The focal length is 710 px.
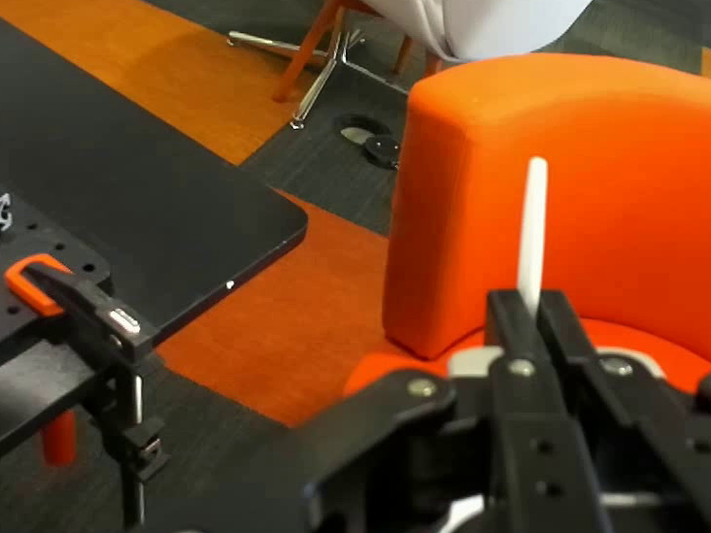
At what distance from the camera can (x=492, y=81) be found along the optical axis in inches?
30.62

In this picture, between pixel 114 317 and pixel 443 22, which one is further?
pixel 443 22

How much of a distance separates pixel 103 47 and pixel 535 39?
1222 mm

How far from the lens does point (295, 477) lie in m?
0.10

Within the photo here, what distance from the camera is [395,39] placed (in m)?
2.58

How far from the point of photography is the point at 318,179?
1847 mm

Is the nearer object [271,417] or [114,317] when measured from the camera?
[114,317]

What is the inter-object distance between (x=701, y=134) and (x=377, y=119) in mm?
1345

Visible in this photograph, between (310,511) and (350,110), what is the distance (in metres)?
2.10

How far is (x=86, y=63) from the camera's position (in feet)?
6.47

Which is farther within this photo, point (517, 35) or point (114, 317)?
point (517, 35)

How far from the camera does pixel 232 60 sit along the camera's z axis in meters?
2.17

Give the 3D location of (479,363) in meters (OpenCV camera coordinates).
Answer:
(0.023, 0.018, 0.134)

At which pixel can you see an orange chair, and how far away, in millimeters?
(672, 217), 944 millimeters

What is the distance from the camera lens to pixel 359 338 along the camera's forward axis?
151.1 centimetres

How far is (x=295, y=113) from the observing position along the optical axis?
2007 millimetres

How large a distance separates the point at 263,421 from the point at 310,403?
0.10 m

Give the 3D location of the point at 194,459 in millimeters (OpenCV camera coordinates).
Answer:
(-270, 327, 1225)
